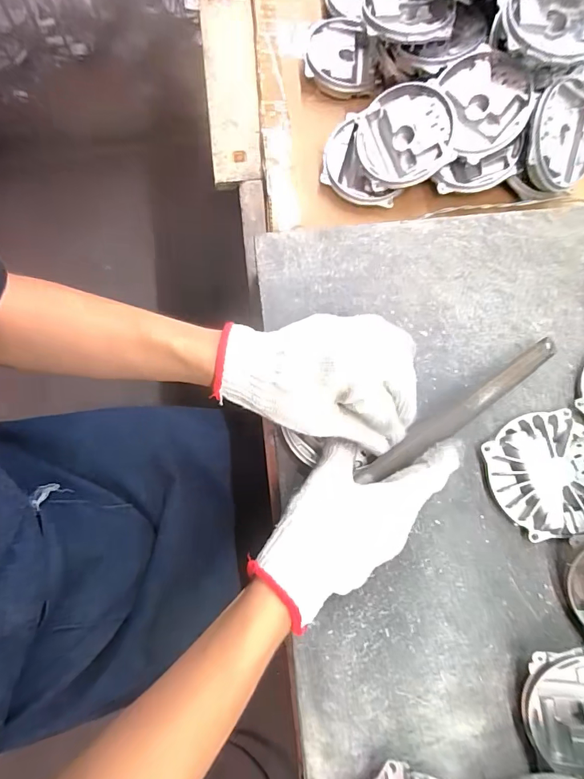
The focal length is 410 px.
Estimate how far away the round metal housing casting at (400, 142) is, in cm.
47.5
